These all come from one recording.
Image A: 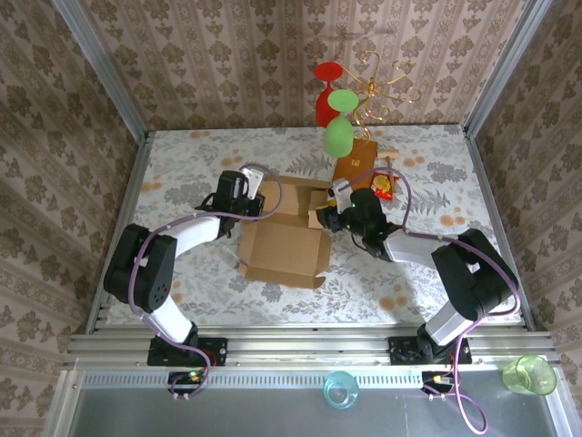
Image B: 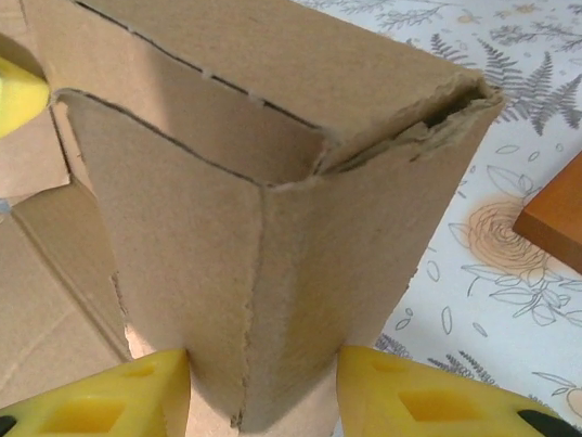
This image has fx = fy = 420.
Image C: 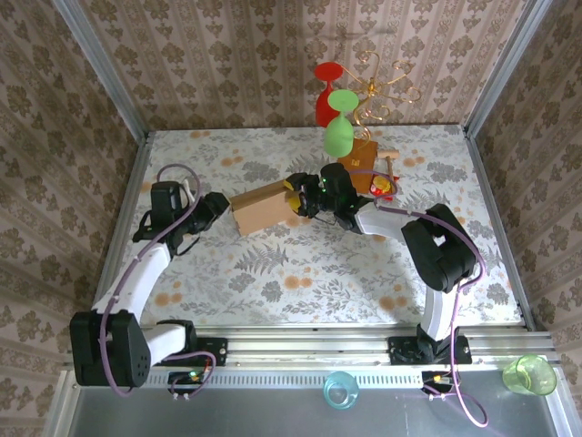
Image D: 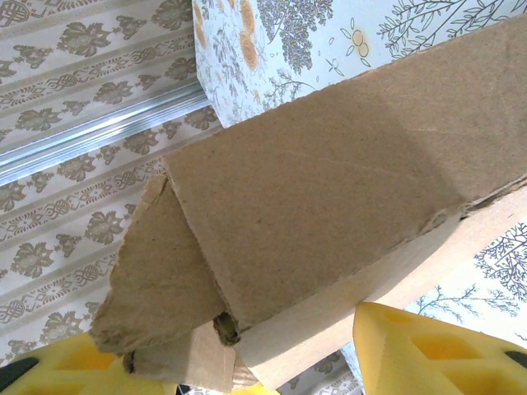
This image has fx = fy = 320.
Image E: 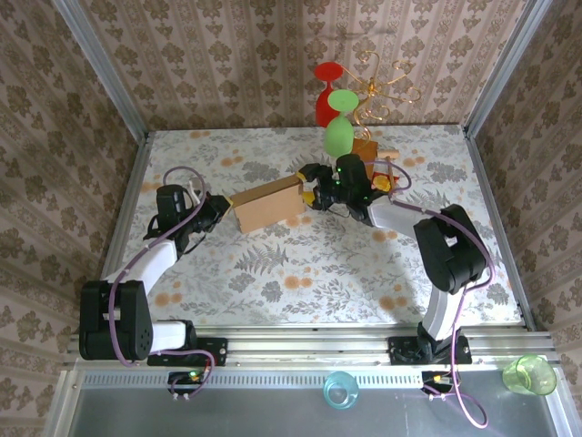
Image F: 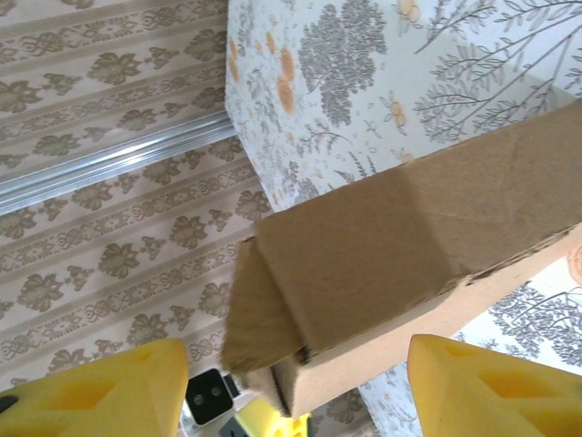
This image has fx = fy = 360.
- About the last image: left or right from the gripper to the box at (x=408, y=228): Right
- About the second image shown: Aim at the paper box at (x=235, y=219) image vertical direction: Up
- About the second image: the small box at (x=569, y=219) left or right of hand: Right
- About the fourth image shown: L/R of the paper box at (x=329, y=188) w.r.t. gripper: Right
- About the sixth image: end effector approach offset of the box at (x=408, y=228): 18 mm
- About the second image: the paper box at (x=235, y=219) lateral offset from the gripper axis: 4 mm left
